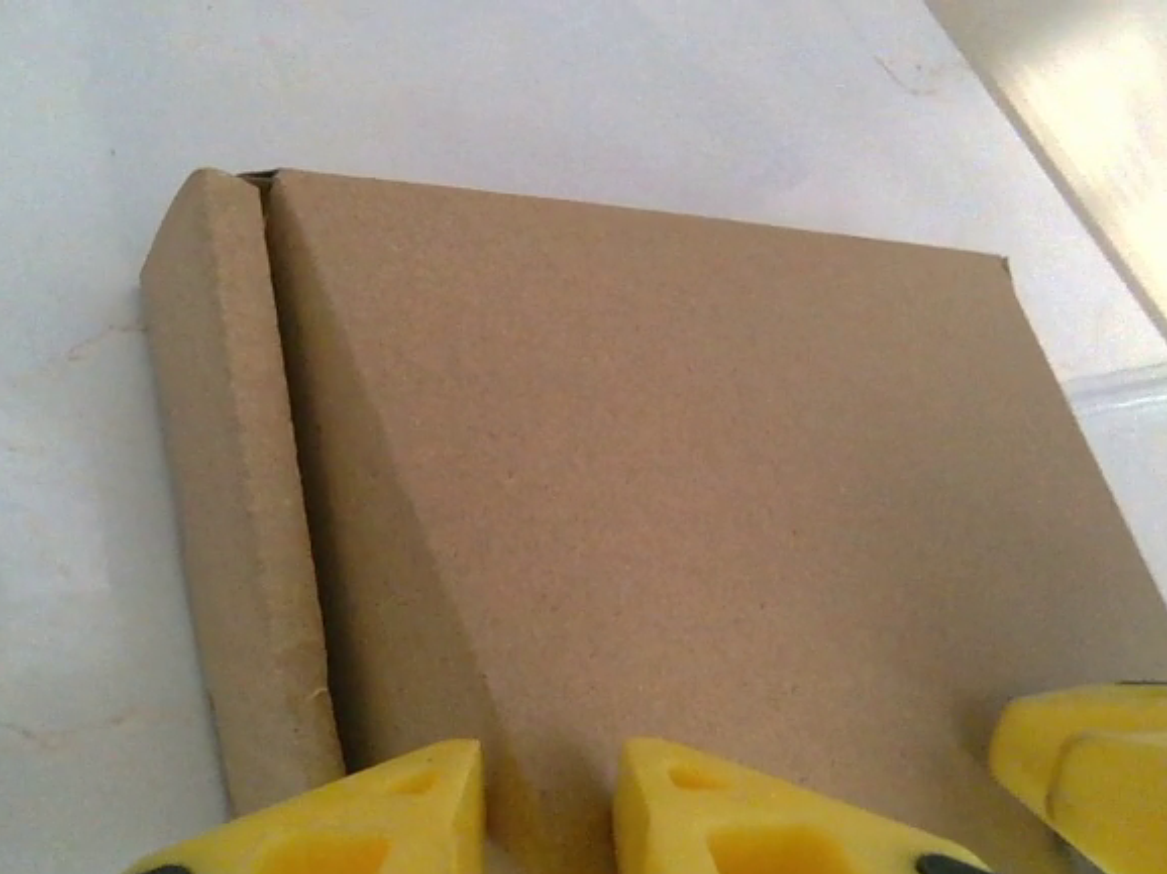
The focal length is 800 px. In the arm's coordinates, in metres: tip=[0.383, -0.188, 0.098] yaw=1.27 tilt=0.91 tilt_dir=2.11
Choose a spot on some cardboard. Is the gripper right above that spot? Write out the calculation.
Cardboard: pixel (746, 493)
Going straight down, the gripper lands at: (550, 778)
Offset right in the image ≈ 0.049 m
Offset up in the image ≈ 0.039 m
Image right, in the arm's axes = (cos(yaw), sin(yaw)) = (cos(1.27), sin(1.27)) = (0.296, 0.955)
Image up, in the arm's axes = (-sin(yaw), cos(yaw)) = (-0.955, 0.296)
Move = offset right × image right + offset up × image up = 0.049 × (0.296, 0.955) + 0.039 × (-0.955, 0.296) = (-0.023, 0.058) m
Target = tip + move = (0.383, -0.188) + (-0.023, 0.058) = (0.360, -0.130) m
Length of the move = √((-0.023)² + 0.058²) = 0.062 m
Lined up (within 0.02 m)? 0.062 ≥ 0.02, so no
